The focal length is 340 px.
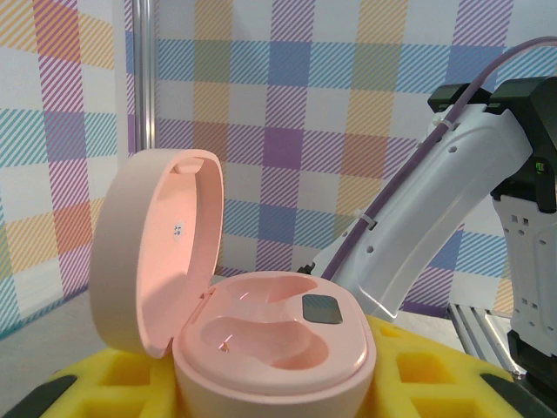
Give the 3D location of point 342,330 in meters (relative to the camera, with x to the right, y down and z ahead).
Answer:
(0.016, 0.027, 0.077)

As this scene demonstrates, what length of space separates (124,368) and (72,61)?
70.5 cm

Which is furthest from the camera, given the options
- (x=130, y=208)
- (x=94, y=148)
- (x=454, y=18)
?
(x=94, y=148)

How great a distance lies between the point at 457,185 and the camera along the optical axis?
0.780 feet

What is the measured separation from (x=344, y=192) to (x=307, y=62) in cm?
28.3

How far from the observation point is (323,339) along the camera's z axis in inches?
2.89

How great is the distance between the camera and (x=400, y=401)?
6.2cm

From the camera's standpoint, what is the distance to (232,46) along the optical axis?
0.740 meters

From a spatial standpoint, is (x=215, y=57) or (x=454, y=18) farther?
(x=215, y=57)

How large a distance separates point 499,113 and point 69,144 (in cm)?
67.4

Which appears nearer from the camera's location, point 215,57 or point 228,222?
point 215,57

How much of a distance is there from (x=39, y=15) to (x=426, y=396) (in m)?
0.720

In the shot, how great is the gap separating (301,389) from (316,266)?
22.0cm

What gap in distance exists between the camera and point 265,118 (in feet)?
2.485

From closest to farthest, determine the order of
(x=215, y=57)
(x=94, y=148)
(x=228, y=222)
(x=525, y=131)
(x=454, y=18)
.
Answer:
(x=525, y=131) < (x=454, y=18) < (x=94, y=148) < (x=215, y=57) < (x=228, y=222)

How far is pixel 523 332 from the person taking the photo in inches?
14.97

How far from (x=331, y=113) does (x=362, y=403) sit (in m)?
0.702

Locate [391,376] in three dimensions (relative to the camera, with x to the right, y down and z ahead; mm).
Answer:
(24, 34, 69)

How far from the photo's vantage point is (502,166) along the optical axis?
9.48 inches

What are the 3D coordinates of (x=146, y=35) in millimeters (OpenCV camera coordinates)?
(-283, -390, 755)

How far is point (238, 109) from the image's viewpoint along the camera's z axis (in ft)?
2.519

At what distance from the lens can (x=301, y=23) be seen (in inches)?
27.35

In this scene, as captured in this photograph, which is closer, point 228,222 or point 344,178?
point 344,178
